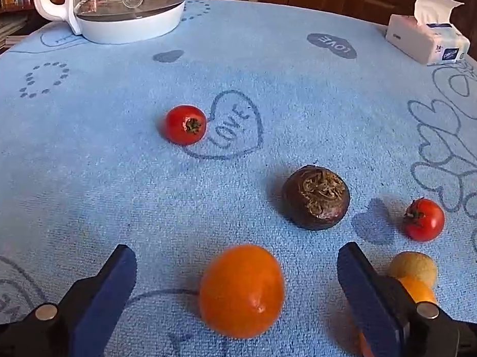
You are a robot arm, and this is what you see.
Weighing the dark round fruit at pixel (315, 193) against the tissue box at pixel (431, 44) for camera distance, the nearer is the dark round fruit.
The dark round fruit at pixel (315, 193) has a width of 38mm.
